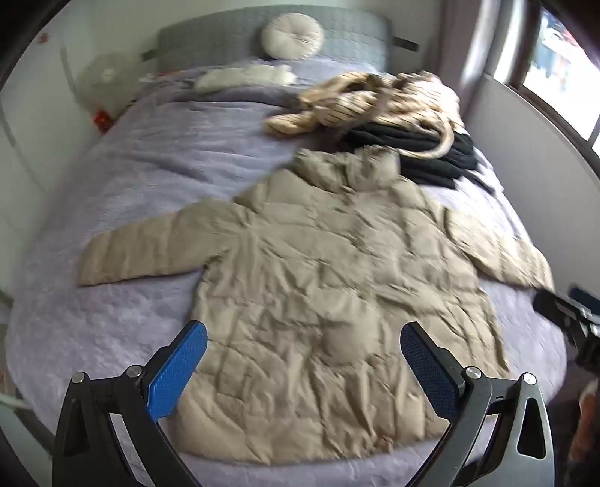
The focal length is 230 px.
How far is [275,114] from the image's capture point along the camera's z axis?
57.7cm

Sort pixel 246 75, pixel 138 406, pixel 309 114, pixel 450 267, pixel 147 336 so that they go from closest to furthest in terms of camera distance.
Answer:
pixel 138 406
pixel 147 336
pixel 450 267
pixel 309 114
pixel 246 75

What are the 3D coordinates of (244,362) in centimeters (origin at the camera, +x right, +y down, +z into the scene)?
(-7.2, 13.1, 25.9)

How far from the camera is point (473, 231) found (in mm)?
381

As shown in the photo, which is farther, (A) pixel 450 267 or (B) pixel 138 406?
(A) pixel 450 267

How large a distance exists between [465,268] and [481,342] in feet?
0.456

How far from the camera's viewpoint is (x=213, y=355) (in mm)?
261

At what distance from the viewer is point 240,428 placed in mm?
211

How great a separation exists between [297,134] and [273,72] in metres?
0.431

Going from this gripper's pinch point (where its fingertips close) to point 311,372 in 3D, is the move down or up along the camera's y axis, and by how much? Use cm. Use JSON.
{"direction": "down", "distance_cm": 10.6}

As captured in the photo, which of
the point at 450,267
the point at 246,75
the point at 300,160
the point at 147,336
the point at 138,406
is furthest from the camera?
the point at 246,75

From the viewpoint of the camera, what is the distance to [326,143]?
1.705 feet

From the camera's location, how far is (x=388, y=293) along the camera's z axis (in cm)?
31.0

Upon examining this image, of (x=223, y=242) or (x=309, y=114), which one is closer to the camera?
(x=223, y=242)

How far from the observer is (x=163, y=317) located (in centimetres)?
30.4

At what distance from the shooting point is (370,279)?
320 millimetres

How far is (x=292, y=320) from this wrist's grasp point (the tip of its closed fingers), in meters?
0.167

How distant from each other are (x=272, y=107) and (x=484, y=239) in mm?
666

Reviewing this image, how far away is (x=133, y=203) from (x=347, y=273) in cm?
46.4

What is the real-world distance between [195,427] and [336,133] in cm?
64.0

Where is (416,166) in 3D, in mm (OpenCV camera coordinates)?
(267, -213, 471)

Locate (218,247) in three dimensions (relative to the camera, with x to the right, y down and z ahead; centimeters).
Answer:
(-13.1, -1.4, 34.5)

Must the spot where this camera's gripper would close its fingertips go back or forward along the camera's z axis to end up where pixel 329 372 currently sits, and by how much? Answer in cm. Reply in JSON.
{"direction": "forward", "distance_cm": 12.3}

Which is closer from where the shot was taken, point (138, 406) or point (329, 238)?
point (138, 406)

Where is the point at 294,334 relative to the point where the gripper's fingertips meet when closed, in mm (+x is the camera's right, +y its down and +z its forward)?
(-10, 64, 150)

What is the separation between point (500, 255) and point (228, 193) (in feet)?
1.925

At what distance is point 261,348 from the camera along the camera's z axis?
10.66 inches
